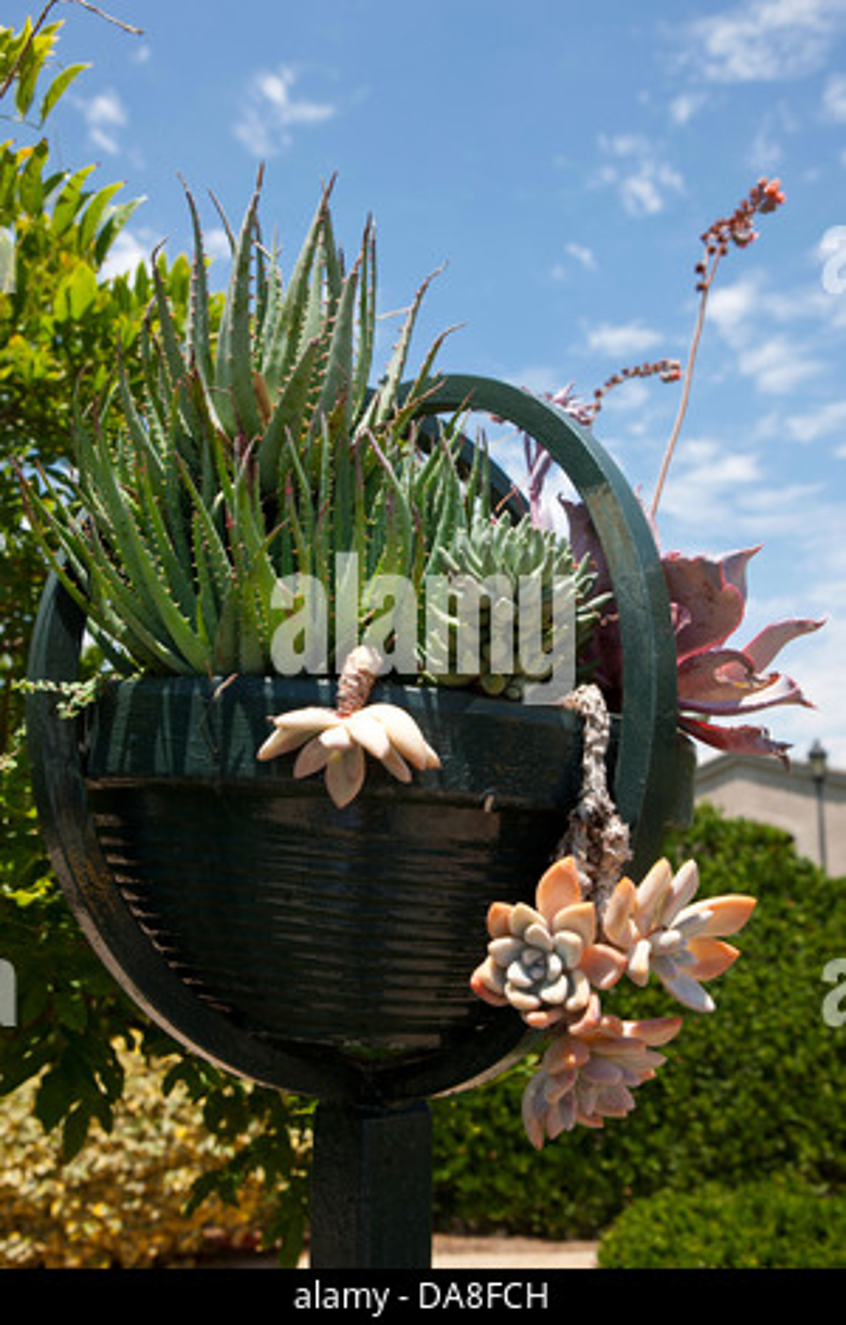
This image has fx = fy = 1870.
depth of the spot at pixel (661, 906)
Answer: Roughly 1.27 m
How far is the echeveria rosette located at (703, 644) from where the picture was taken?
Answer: Roughly 1.47 m
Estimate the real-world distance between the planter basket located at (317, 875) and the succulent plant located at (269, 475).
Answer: Roughly 0.32 m
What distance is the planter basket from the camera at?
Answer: Roughly 1.34 m
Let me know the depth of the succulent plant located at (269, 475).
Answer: Roughly 1.45 m
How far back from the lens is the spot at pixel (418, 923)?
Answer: Roughly 1.36 m
